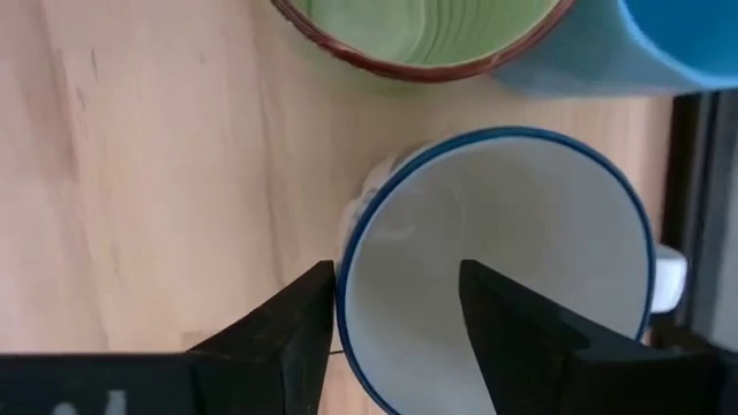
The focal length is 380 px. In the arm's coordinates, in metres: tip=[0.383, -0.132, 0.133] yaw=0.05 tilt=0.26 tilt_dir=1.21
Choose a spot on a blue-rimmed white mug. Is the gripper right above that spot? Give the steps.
Blue-rimmed white mug: pixel (531, 231)
Going straight down, the gripper lands at: (360, 213)
Gap right in the picture: about 0.049 m
Gap up in the picture: about 0.009 m, after correcting for the viewing angle (in raw pixels, the point is below the landing spot)
Picture right, in the arm's axes = (cos(yaw), sin(yaw)) = (cos(0.05), sin(0.05)) = (0.999, 0.050)
Picture up, in the arm's axes = (-sin(yaw), cos(yaw)) = (-0.050, 0.999)
Move = gap right * picture right + gap up * picture up = 0.049 * (0.999, 0.050) + 0.009 * (-0.050, 0.999) = (0.049, 0.011) m
Target = tip + move = (0.383, -0.132) + (0.049, 0.011) = (0.432, -0.121) m
Length of the move = sqrt(0.049^2 + 0.011^2) = 0.050 m
Lined up (within 0.02 m)? 0.050 >= 0.02, so no
